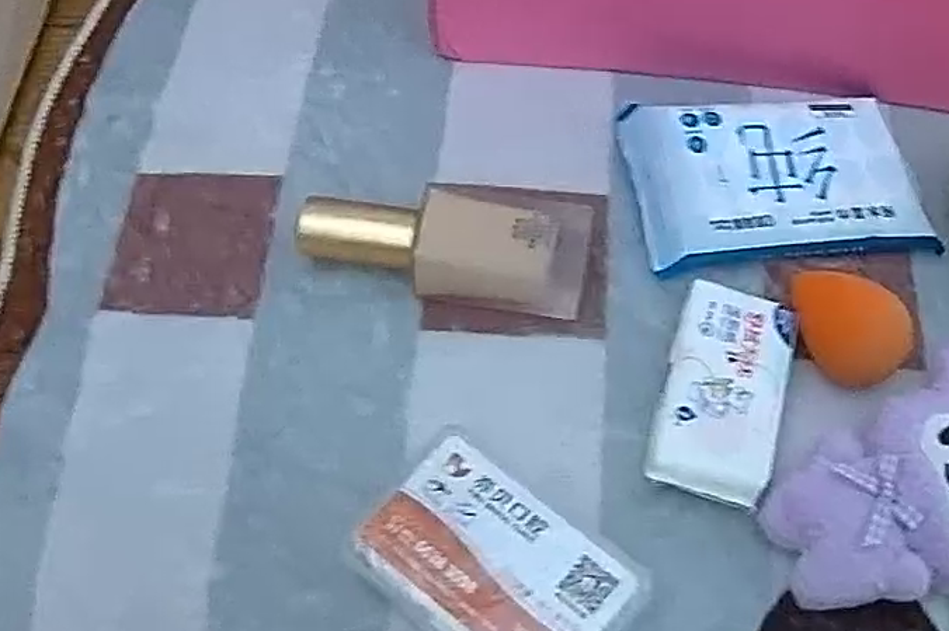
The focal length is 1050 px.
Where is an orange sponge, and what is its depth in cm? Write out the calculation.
Position in the image: (851, 327)
Opposite edges: (797, 272), (895, 370)
Size in the image = sqrt((895 - 797)^2 + (370 - 272)^2) = 139 px
Physical size: about 5.3 cm
Depth = focal length * physical size / size in the image = 1050 * 5.3 / 139 = 40.0 cm
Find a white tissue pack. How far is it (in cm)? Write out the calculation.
Position in the image: (722, 396)
Opposite edges: (664, 379), (784, 411)
Size in the image = sqrt((784 - 664)^2 + (411 - 379)^2) = 124 px
Physical size: about 4.5 cm
Depth = focal length * physical size / size in the image = 1050 * 4.5 / 124 = 38.1 cm
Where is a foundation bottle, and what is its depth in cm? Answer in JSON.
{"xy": [459, 244], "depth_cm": 37.0}
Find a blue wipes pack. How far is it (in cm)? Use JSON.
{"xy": [767, 178], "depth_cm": 41.2}
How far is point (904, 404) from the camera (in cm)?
36.8
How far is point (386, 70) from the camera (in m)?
0.436
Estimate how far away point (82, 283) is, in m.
0.387
